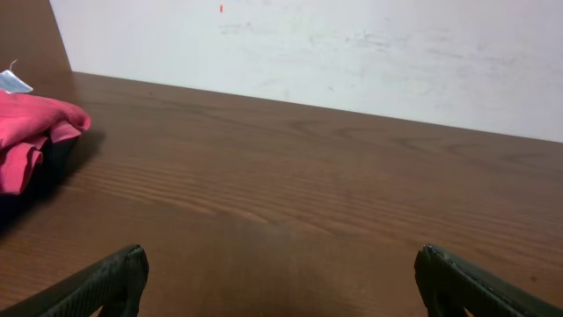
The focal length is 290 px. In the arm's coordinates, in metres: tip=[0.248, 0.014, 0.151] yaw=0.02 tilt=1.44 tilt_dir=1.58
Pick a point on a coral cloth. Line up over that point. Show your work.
Coral cloth: pixel (38, 118)
Spot straight below the gripper: below the image
Offset right in the image ≈ -0.264 m
Offset up in the image ≈ 0.222 m
Image right, in the arm's axes = (cos(yaw), sin(yaw)) = (cos(0.02), sin(0.02)) = (1.000, 0.020)
Image up, in the arm's axes = (-sin(yaw), cos(yaw)) = (-0.020, 1.000)
Move = offset right × image right + offset up × image up = -0.264 × (1.000, 0.020) + 0.222 × (-0.020, 1.000) = (-0.268, 0.217) m
Target = tip + move = (0.248, 0.014) + (-0.268, 0.217) = (-0.020, 0.231) m
Distance to move = √((-0.268)² + 0.217²) = 0.345 m
Lined up to begin with (within 0.02 m)? 0.345 ≥ 0.02, so no
